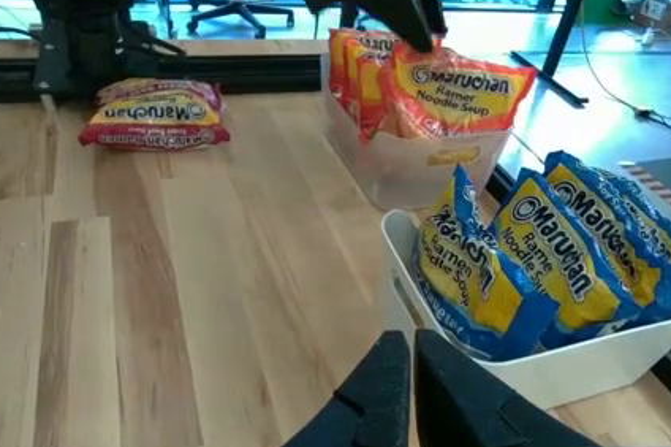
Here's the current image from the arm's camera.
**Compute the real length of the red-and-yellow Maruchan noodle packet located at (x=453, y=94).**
12.4 cm

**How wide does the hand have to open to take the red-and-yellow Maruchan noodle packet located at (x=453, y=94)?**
6.6 cm

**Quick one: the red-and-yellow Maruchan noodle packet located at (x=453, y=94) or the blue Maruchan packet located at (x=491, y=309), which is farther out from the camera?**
the red-and-yellow Maruchan noodle packet

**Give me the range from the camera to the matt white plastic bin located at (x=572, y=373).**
30.7 cm

